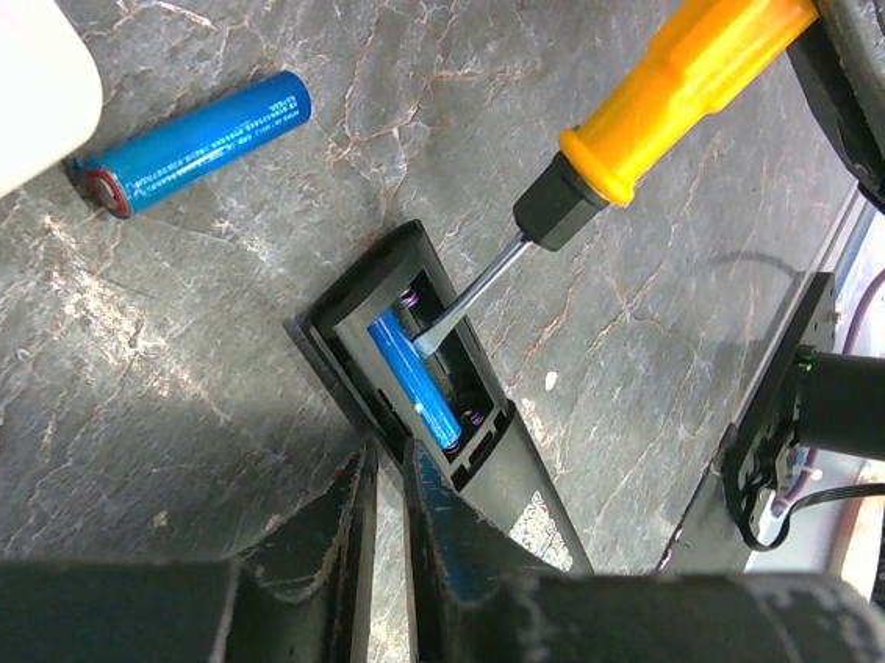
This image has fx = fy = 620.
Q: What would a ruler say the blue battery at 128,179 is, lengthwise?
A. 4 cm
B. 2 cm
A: A
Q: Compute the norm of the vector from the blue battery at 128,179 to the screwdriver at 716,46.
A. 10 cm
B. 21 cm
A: A
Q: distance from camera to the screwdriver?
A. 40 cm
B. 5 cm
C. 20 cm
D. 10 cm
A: D
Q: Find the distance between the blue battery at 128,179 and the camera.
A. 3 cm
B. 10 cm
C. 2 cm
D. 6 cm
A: B
